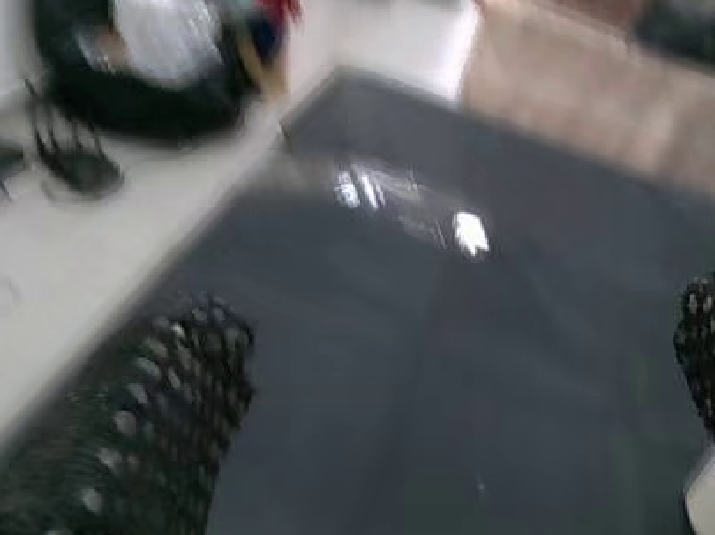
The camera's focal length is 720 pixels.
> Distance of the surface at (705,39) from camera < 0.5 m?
Nope.
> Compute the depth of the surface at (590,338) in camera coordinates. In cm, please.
Looks like 38.8 cm.
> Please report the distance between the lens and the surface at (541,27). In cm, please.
Maybe 93.4 cm.
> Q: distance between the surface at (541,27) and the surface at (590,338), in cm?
I'd say 66.2 cm.
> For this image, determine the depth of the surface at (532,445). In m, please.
Roughly 0.316 m.
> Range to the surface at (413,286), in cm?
About 39.0 cm.
